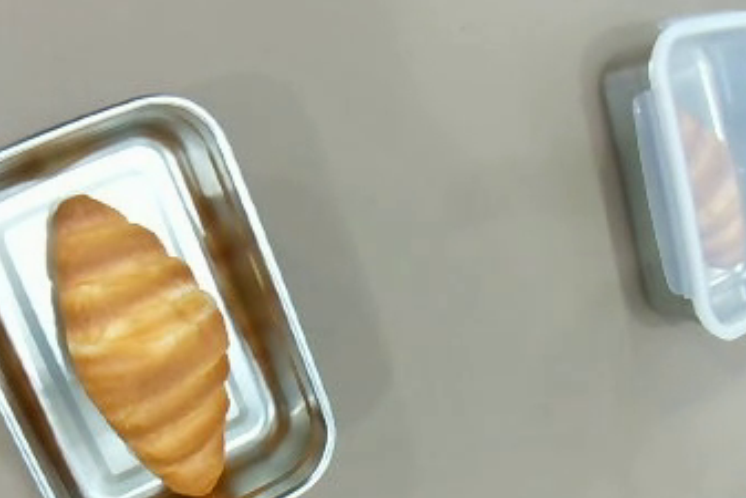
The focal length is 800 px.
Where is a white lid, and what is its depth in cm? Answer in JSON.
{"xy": [716, 116], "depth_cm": 47.5}
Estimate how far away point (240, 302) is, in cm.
37.7
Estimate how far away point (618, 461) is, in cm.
48.7
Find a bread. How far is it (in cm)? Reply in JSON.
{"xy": [144, 337], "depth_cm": 32.8}
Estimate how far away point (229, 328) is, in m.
0.379
